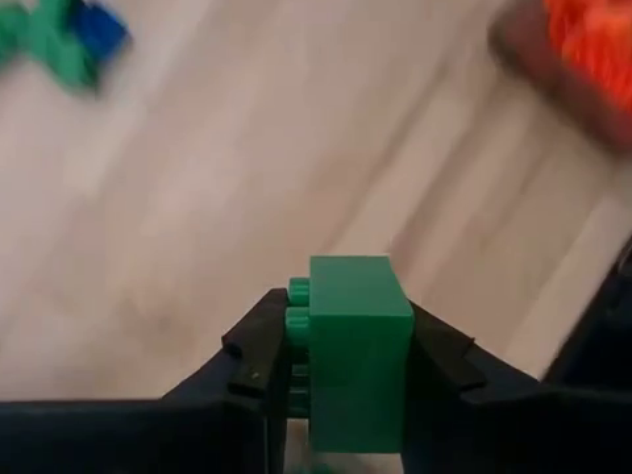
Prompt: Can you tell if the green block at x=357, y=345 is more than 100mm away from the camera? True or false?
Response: false

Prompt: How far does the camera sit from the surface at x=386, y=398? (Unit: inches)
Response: 3.3in

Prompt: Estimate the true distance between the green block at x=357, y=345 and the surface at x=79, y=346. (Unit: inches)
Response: 13.3in

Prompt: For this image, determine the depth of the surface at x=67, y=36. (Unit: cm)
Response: 30.1cm

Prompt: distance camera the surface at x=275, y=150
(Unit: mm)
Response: 353mm

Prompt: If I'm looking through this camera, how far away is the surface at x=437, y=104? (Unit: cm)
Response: 37.3cm

